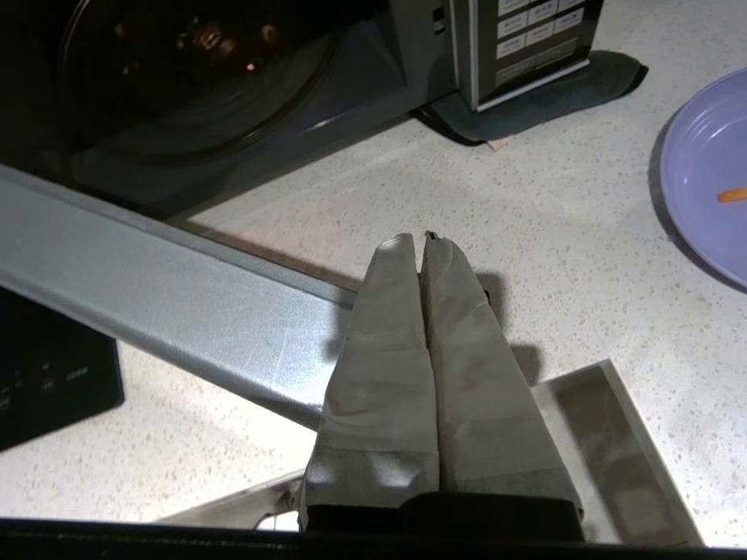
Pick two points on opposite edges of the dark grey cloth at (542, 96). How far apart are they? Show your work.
Real size ~ 18.2 cm
Opposite edges: (433, 128), (645, 66)
Size in pixels = sqrt((645 - 433)**2 + (128 - 66)**2) = 221 px
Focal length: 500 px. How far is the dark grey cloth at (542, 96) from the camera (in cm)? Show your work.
Depth = focal length * real size / size in pixels = 500 * 18.2 / 221 = 41.2 cm
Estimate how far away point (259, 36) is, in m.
0.450
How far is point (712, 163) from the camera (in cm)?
38.7
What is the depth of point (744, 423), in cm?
34.0
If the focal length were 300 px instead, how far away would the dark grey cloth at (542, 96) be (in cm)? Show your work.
Depth = focal length * real size / size in pixels = 300 * 18.2 / 221 = 24.7 cm
